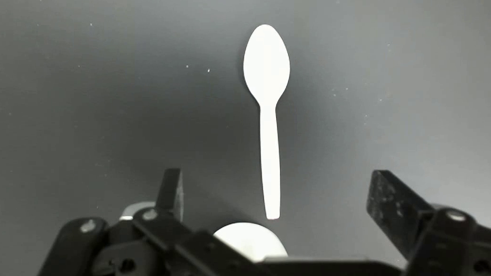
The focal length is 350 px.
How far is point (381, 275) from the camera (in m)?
0.091
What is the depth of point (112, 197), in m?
0.273
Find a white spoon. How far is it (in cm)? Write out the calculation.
Position in the image: (266, 67)
Opposite edges: (266, 24), (266, 216)
Size in the image = 216 - 24 = 192 px
True size ≈ 14.5 cm
Depth = focal length × true size / size in the image = 350 × 14.5 / 192 = 26.4 cm
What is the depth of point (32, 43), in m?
0.242
